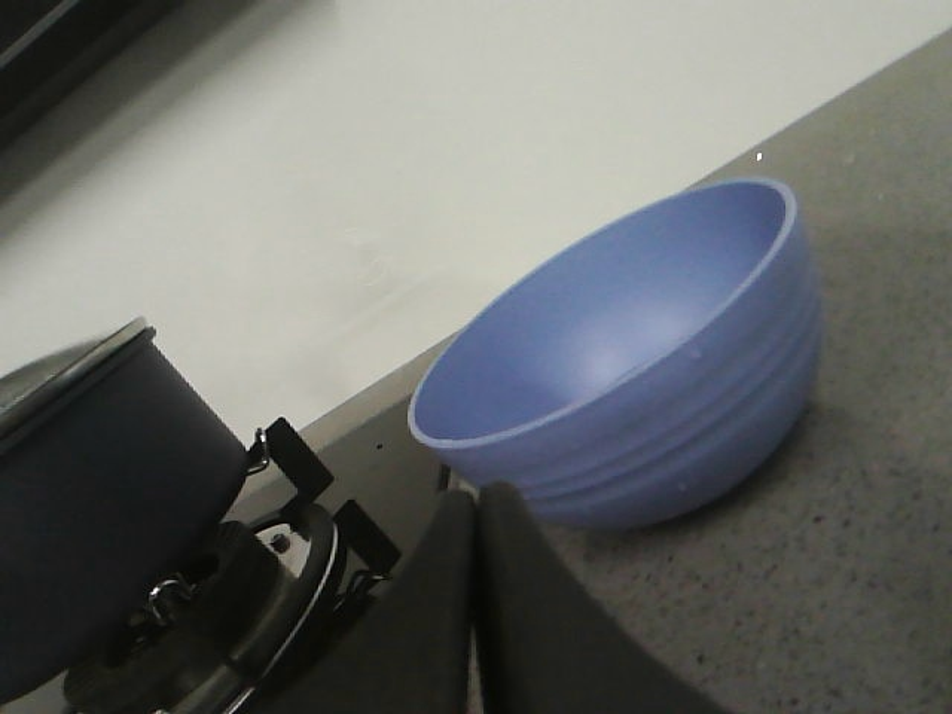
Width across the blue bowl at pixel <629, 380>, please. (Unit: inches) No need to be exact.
5 inches
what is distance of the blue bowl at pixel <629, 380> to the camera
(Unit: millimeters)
183 millimeters
